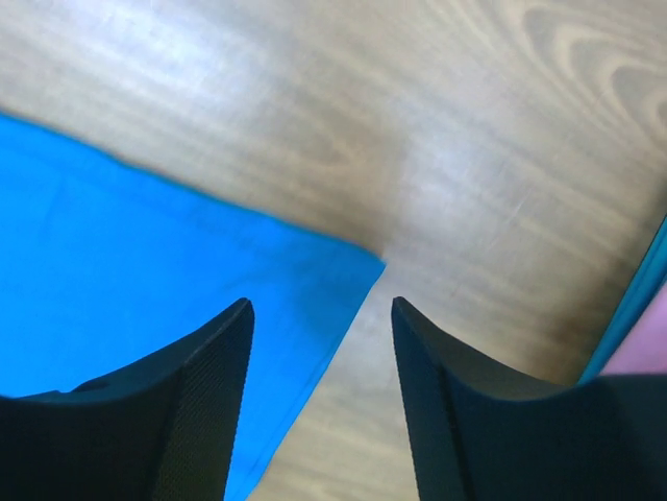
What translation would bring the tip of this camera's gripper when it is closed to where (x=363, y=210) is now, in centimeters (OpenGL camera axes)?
(1.7, 3.8, -2.8)

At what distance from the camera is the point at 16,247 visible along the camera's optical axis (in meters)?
0.18

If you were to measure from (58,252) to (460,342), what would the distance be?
0.17 meters

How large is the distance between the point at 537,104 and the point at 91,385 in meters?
0.17

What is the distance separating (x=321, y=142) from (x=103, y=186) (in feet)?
0.31

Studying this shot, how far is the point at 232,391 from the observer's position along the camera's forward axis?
121 millimetres

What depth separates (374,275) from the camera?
185 millimetres

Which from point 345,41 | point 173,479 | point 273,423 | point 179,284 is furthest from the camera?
point 273,423

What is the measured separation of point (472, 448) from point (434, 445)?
0.03 metres

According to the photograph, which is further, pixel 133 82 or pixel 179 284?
pixel 179 284

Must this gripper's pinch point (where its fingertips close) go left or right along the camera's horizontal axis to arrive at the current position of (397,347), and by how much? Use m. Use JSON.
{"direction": "right", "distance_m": 0.026}

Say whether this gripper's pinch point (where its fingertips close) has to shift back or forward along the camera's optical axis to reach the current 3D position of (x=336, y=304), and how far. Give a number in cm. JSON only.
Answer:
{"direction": "forward", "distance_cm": 4.1}

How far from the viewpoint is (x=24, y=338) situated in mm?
197

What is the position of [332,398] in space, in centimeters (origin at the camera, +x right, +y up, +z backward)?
(-0.1, -7.3, -20.8)

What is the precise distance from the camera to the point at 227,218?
177 mm

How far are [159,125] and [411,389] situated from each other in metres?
0.14

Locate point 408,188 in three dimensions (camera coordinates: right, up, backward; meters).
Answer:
(0.030, 0.027, -0.174)

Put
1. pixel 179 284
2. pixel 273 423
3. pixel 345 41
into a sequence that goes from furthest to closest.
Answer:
pixel 273 423, pixel 179 284, pixel 345 41

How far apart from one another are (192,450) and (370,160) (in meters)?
0.12

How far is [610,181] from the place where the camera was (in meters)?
0.17

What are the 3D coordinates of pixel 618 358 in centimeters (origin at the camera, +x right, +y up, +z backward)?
(12.0, -4.5, -17.3)

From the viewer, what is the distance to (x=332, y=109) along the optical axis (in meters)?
0.16

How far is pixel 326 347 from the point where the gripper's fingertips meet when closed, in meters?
0.06

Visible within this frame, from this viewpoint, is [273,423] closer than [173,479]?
No

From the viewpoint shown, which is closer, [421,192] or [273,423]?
[421,192]

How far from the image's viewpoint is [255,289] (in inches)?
7.40

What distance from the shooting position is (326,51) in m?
0.16
